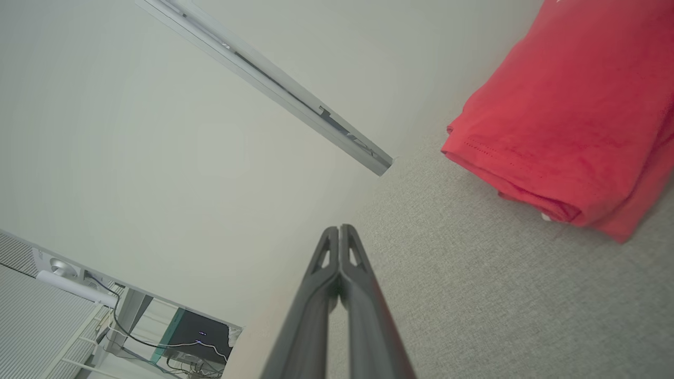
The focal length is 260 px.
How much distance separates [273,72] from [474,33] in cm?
49.7

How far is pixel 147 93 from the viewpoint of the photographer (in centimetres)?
66.8

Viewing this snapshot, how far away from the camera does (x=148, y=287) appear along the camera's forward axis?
1.013m

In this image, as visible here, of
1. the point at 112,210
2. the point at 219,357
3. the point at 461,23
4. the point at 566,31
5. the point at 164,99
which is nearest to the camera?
the point at 566,31

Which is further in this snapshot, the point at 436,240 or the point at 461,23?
the point at 461,23

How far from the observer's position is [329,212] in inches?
33.68

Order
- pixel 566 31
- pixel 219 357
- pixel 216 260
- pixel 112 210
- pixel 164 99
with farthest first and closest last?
pixel 219 357 → pixel 216 260 → pixel 112 210 → pixel 164 99 → pixel 566 31

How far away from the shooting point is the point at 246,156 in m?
0.762

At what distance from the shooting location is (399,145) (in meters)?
0.744

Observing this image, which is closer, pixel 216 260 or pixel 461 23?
pixel 461 23

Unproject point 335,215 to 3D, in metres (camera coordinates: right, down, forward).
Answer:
(-0.001, 0.018, 0.855)

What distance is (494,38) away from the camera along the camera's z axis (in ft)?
1.960

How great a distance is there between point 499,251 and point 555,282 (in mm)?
45

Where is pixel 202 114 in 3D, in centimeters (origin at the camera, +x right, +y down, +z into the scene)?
(-36.0, -25.9, 70.0)

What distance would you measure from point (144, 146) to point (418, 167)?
2.542 ft

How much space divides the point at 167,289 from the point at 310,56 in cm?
100.8

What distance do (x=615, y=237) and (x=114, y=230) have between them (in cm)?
109.2

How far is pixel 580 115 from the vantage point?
0.541 ft

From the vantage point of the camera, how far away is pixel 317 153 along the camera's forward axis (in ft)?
2.484

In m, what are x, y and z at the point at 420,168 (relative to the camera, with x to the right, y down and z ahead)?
(0.121, -0.059, 0.368)

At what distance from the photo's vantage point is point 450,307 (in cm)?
21.4

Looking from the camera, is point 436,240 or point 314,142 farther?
point 314,142

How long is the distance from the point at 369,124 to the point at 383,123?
0.036m
